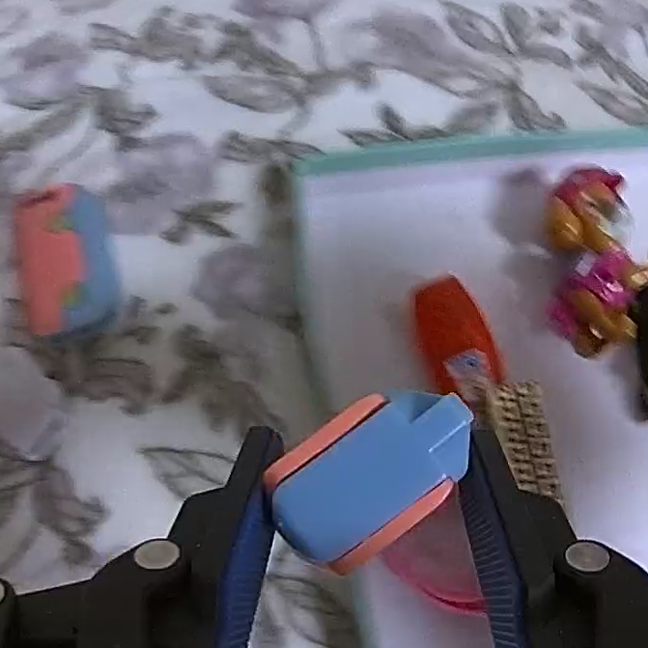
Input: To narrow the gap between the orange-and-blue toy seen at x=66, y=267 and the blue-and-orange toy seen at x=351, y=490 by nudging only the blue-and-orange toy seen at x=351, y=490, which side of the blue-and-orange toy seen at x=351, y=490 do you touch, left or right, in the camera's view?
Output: right
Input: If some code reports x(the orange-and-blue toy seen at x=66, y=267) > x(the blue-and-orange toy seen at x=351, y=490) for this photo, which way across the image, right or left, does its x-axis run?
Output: left
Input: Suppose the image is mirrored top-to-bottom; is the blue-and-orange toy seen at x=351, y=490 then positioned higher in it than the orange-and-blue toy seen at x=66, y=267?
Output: yes
